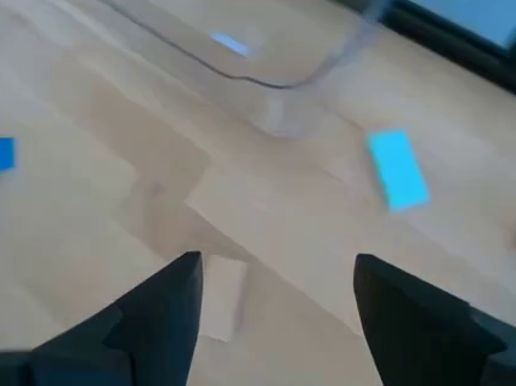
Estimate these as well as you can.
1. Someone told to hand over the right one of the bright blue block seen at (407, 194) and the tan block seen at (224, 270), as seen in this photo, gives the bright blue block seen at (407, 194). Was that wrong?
no
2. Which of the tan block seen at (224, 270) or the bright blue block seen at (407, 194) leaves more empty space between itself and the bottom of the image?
the bright blue block
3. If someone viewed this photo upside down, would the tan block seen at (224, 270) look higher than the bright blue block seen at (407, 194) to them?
yes
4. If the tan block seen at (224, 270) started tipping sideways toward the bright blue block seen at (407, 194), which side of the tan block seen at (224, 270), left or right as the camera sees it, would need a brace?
right
